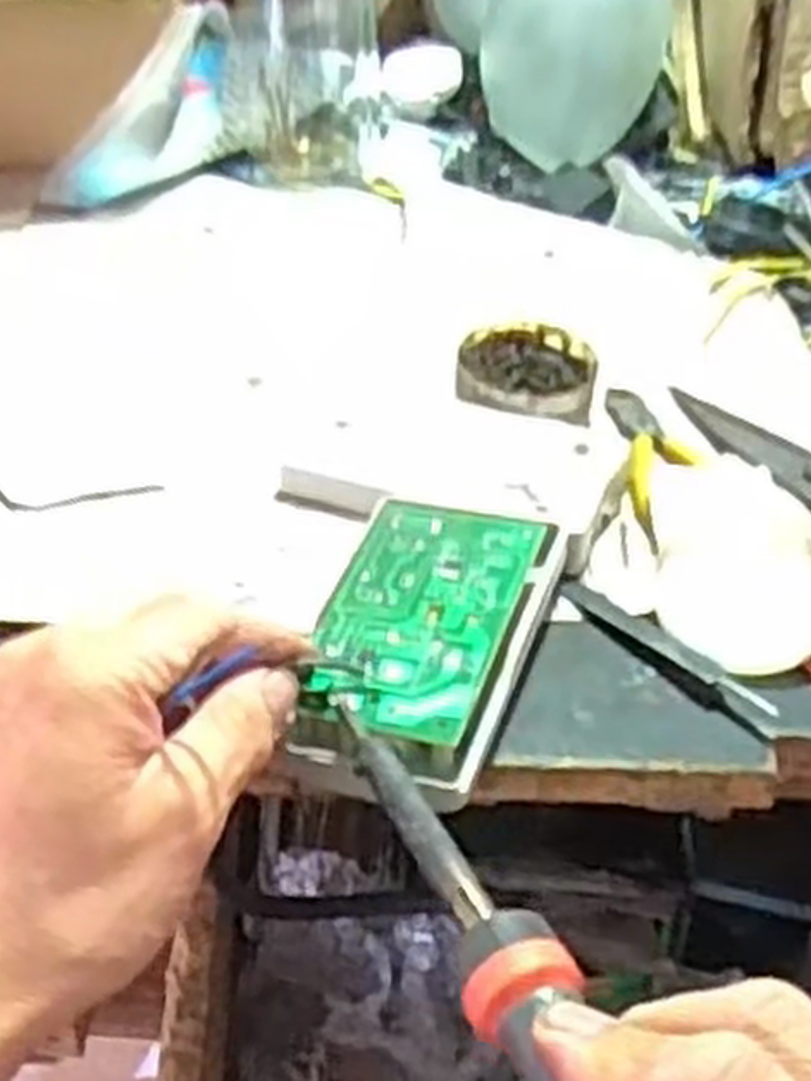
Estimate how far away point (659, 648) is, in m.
0.411
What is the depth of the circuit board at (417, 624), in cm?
40.5
